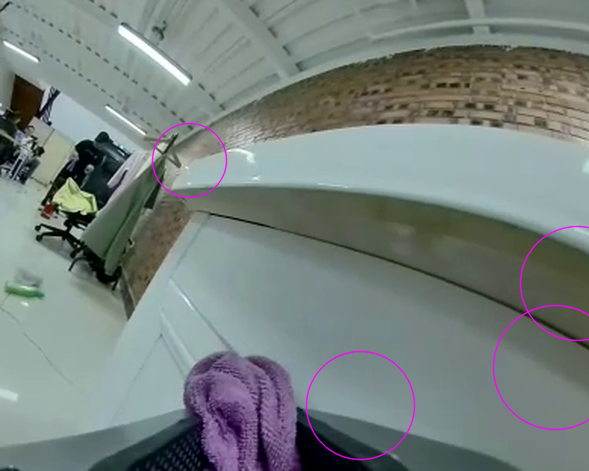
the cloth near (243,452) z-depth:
5.9 cm
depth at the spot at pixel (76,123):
342.6 cm
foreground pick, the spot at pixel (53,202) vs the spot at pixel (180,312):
the spot at pixel (180,312)
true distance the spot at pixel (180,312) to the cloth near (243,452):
15.7 cm
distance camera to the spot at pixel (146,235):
213.1 cm
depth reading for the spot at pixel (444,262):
8.8 cm
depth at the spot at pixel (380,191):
8.6 cm
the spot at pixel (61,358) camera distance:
55.2 cm
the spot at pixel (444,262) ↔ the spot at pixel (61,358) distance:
120.9 cm
